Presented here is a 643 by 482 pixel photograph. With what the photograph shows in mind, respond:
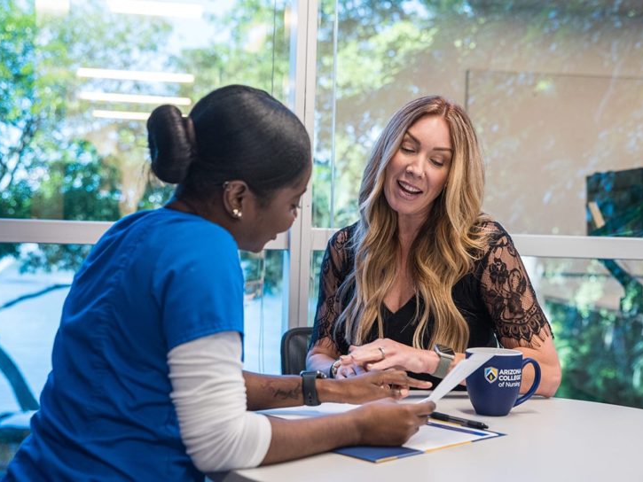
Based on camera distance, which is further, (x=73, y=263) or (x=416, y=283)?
(x=73, y=263)

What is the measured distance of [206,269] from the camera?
3.91 feet

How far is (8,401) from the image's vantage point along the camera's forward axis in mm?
3084

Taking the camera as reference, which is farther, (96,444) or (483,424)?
(483,424)

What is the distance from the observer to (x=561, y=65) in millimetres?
3681

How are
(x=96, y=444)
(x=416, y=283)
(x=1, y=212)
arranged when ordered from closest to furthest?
(x=96, y=444) → (x=416, y=283) → (x=1, y=212)

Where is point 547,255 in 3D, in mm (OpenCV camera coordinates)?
(1023, 66, 3382)

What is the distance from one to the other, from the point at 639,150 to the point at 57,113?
8.97ft

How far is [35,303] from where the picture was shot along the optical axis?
3093 millimetres

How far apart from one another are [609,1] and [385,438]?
314cm

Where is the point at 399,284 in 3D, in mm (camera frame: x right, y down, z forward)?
(245, 138, 2353)

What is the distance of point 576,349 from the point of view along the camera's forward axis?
12.2ft

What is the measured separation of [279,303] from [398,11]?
148 cm

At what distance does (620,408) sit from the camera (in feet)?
5.94

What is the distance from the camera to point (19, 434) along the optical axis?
309cm

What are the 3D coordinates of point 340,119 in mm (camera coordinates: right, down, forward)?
(85, -557, 3421)

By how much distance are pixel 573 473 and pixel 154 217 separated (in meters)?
0.83

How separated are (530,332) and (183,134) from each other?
3.84 ft

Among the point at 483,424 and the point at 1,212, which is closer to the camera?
the point at 483,424

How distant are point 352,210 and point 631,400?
1691 mm

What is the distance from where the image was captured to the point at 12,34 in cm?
306

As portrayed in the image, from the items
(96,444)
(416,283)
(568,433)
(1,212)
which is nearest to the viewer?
(96,444)

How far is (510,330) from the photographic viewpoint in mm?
2099
